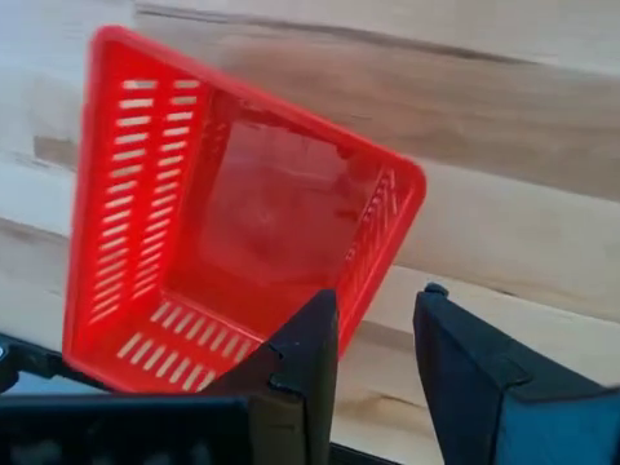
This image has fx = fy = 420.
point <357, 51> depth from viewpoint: 16.6 cm
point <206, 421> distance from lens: 3.6 cm
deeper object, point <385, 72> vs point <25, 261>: point <25, 261>
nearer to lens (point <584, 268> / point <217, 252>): point <584, 268>
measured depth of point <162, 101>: 16.4 cm
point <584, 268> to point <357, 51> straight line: 13.2 cm
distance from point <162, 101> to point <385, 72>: 8.8 cm
